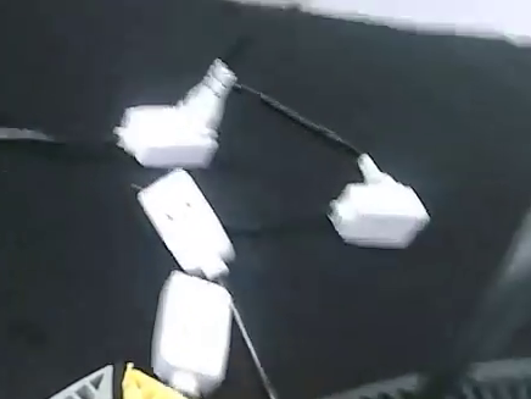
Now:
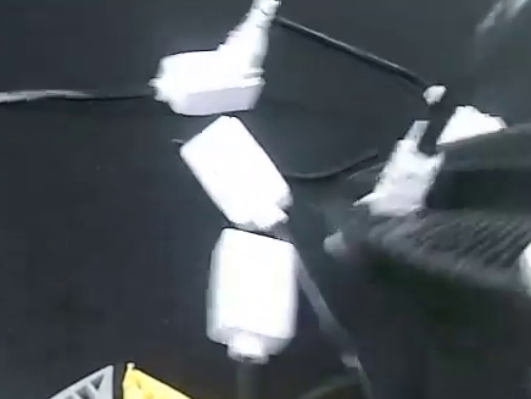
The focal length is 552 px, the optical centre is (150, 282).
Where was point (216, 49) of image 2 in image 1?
[175, 105]
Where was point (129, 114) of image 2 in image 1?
[93, 158]
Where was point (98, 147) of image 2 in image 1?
[61, 186]
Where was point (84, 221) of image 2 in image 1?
[44, 254]
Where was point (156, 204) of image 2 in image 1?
[112, 244]
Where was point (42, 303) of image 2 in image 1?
out of view
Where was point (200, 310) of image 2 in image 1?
[145, 345]
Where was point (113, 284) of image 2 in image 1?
[68, 316]
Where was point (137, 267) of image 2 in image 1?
[90, 301]
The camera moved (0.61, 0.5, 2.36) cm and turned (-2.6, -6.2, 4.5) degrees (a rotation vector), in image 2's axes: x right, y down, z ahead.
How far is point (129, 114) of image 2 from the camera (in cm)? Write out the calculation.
Same point in image 1: (93, 158)
Lens distortion: small
Corrected for the turn = (93, 158) rotated by (2.6, 6.2, -4.5) degrees = (142, 135)
Shift in y = 135 - 114 = 21 px
Pixels from centre = 135 - 282 = -147 px
Depth = (focal length * move down - pixels from centre * move ahead) / shift = (552 * 0.5 - (-147) * 2.36) / 21 = (276 - (-346.92)) / 21 = 622.92 / 21 = 29.7 cm
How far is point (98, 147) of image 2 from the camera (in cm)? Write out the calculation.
Same point in image 1: (61, 186)
Lens distortion: small
Corrected for the turn = (61, 186) rotated by (2.6, 6.2, -4.5) degrees = (113, 166)
Shift in y = 166 - 147 = 19 px
Pixels from centre = 166 - 282 = -116 px
Depth = (focal length * move down - pixels from centre * move ahead) / shift = (552 * 0.5 - (-116) * 2.36) / 19 = (276 - (-273.76)) / 19 = 549.76 / 19 = 28.9 cm
